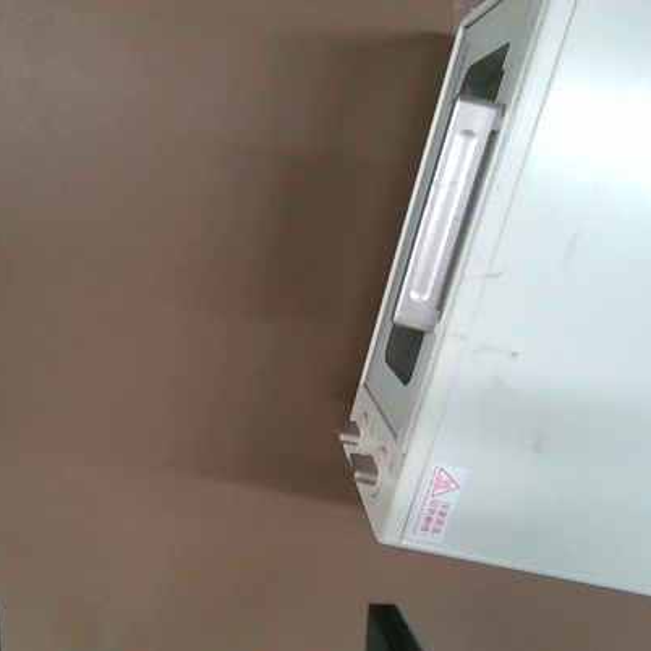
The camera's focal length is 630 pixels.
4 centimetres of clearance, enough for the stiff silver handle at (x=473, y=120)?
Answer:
yes
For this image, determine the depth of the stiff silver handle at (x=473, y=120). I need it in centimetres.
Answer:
34.9 centimetres
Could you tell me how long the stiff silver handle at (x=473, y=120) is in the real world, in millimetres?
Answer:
134 millimetres
